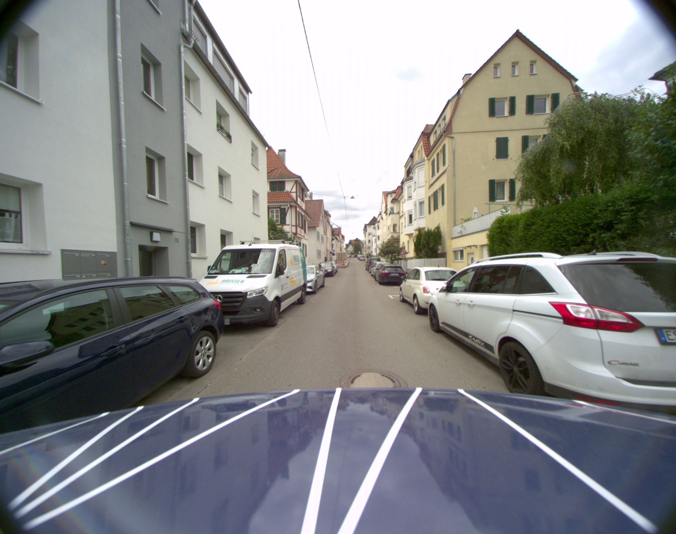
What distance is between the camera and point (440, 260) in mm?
19025

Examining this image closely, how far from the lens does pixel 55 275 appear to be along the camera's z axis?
451 cm

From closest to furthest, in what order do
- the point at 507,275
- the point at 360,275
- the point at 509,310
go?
the point at 509,310, the point at 507,275, the point at 360,275

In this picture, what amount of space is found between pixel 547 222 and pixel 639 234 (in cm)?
245

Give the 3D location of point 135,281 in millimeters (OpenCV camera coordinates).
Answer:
(-5312, 319, 6174)

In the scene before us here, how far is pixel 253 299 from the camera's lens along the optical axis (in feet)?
18.2

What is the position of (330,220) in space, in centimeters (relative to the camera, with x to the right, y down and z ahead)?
(-224, -1217, 5858)

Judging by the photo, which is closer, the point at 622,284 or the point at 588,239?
the point at 622,284

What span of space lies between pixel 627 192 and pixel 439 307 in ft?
19.8

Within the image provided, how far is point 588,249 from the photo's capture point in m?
6.88

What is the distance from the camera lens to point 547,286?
252 centimetres

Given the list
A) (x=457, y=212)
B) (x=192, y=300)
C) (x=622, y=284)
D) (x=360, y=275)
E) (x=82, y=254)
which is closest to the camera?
(x=622, y=284)

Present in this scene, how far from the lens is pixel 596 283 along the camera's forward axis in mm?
2307

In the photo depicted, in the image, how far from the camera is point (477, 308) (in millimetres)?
3578

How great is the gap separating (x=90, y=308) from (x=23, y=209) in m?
4.21

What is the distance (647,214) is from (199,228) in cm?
1297

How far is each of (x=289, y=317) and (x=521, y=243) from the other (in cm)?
938

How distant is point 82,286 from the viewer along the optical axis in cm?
497

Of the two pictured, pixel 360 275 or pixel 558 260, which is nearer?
pixel 558 260

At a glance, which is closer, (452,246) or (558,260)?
(558,260)

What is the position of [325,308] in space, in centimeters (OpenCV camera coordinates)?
(-54, 146, 903)

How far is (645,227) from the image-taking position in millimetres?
5476

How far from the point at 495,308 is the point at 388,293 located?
982cm
